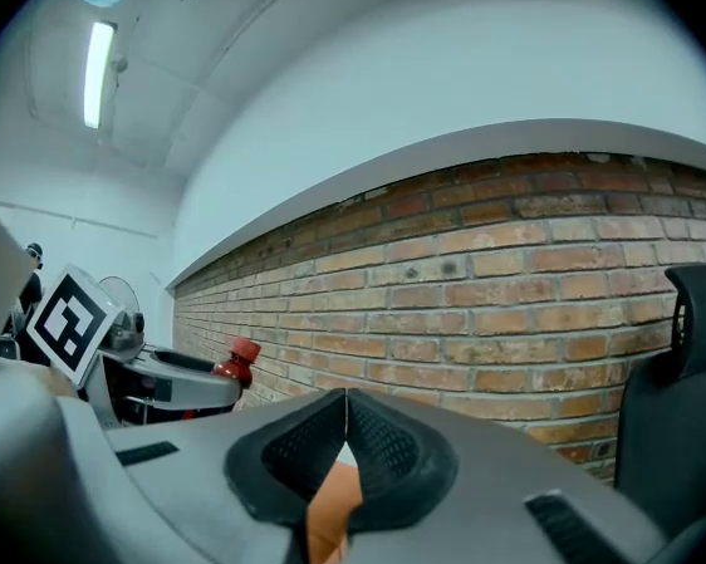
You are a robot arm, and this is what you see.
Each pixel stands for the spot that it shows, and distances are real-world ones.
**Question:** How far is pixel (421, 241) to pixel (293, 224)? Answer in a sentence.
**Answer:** The distance from pixel (421, 241) to pixel (293, 224) is 476mm.

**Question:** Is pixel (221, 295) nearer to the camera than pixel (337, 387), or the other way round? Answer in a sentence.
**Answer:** Of pixel (337, 387) and pixel (221, 295), nearest the camera position is pixel (337, 387).

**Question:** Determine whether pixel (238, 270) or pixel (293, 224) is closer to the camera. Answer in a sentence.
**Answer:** Weighing pixel (238, 270) against pixel (293, 224) for camera distance, the nearer is pixel (293, 224).

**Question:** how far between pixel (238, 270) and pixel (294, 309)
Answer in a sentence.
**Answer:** The straight-line distance between pixel (238, 270) and pixel (294, 309) is 499mm.

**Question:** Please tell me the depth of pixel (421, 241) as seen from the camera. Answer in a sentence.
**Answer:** The picture puts pixel (421, 241) at a depth of 417mm.

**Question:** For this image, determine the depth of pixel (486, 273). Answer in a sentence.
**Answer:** From the viewpoint of this photo, pixel (486, 273) is 334mm away.

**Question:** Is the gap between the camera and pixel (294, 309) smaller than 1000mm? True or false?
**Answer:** True

